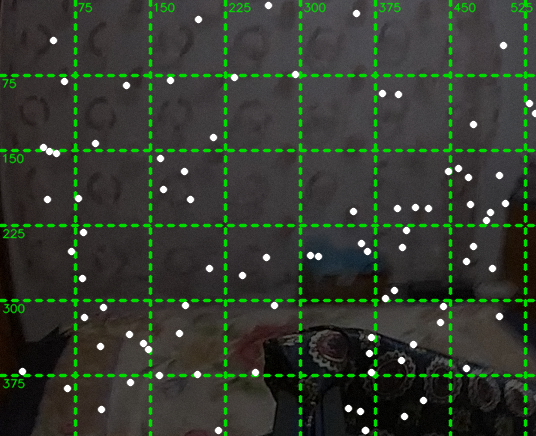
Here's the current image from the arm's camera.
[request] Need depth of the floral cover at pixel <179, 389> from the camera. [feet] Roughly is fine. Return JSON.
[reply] {"answer_ft": 3}
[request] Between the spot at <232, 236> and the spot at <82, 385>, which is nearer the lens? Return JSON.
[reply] {"answer": "spot at <82, 385>"}
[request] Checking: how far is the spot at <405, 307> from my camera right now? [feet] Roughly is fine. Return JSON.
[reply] {"answer_ft": 5}
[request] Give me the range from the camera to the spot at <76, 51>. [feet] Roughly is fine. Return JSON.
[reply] {"answer_ft": 6}
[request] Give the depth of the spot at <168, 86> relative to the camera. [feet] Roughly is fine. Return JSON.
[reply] {"answer_ft": 6}
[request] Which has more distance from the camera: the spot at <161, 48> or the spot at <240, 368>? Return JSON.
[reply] {"answer": "spot at <161, 48>"}
